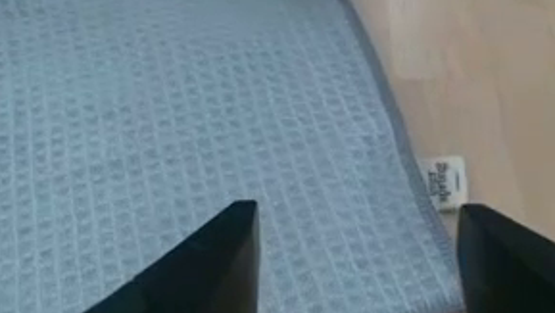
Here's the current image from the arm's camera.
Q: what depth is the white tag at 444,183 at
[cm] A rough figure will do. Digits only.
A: 26
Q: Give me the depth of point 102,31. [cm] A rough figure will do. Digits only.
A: 31
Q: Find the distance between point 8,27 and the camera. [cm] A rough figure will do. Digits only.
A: 31
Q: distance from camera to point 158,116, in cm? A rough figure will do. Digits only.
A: 28
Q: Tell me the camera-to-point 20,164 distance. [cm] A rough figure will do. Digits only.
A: 27
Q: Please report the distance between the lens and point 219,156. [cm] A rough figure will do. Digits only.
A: 26
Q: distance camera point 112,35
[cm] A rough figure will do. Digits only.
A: 31
